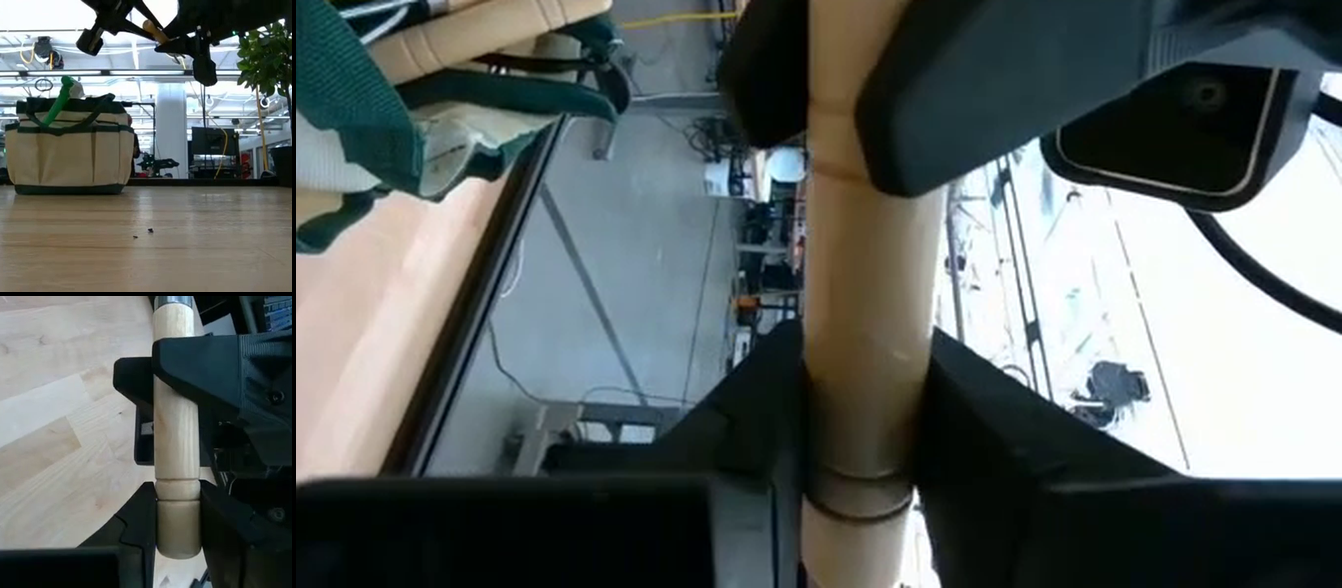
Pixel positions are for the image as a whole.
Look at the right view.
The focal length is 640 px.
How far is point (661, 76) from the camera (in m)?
3.944
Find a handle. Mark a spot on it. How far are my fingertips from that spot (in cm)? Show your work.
Where the fingertips would meet: at (846, 344), depth ≈ 10.9 cm
Handle: at (860, 331), depth ≈ 7.8 cm
Ahead = object depth − fingertip depth = 7.8 − 10.9 = -3.1 cm
Right of the fingertips ≈ -0.1 cm
Down from the fingertips ≈ -0.7 cm
Straight-line distance = √(ahead² + right² + down²) = √((-3.1)² + (-0.1)² + (-0.7)²) = 3.2 cm
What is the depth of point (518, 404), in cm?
241.0
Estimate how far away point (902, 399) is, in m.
0.082
